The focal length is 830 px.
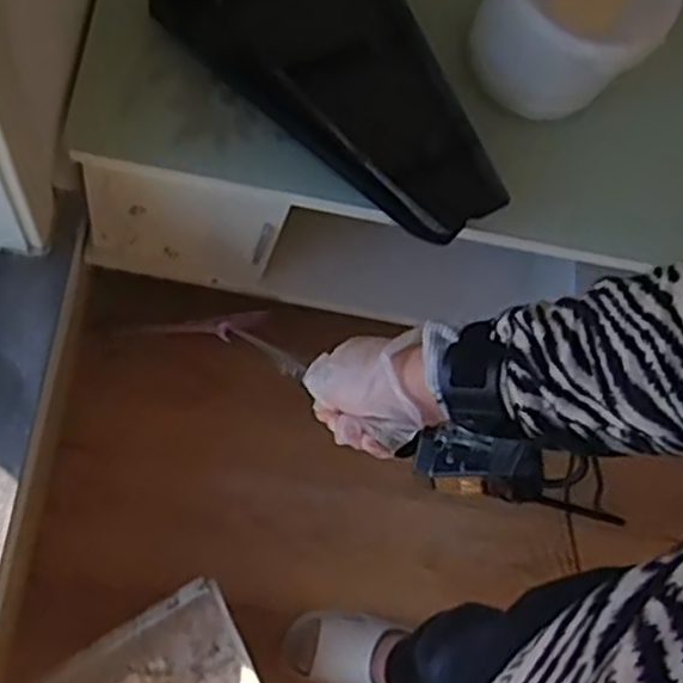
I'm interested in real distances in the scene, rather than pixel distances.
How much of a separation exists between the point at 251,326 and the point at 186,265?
0.132 meters

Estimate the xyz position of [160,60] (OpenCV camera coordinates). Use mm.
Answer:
(-210, -326, 956)

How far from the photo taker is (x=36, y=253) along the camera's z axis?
34.73 inches

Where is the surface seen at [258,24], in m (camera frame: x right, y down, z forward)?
(-0.088, -0.334, 0.876)

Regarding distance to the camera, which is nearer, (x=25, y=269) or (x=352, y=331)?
(x=25, y=269)

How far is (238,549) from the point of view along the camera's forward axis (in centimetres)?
131.4

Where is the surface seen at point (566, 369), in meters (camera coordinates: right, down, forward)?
(0.118, 0.015, 0.448)

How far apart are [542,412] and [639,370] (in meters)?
0.061

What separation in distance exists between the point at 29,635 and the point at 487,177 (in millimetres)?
861

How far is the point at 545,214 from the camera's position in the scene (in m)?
1.432

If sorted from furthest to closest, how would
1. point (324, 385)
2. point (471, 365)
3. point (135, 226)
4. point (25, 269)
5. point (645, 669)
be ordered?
point (135, 226) > point (25, 269) > point (324, 385) > point (471, 365) > point (645, 669)

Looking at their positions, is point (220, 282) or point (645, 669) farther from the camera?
point (220, 282)

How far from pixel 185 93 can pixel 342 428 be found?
1.843 ft

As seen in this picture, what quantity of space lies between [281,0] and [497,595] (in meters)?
0.971

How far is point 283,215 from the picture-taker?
3.455 ft

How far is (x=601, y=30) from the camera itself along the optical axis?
940 mm

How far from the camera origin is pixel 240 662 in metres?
1.050

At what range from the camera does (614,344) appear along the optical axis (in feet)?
1.422

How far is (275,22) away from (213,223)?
299 mm

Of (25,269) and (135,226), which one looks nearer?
(25,269)

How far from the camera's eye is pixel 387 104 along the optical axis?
0.925 meters

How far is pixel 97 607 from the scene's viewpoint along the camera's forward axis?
1207 mm

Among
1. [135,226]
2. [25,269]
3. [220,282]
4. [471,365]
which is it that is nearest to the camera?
[471,365]
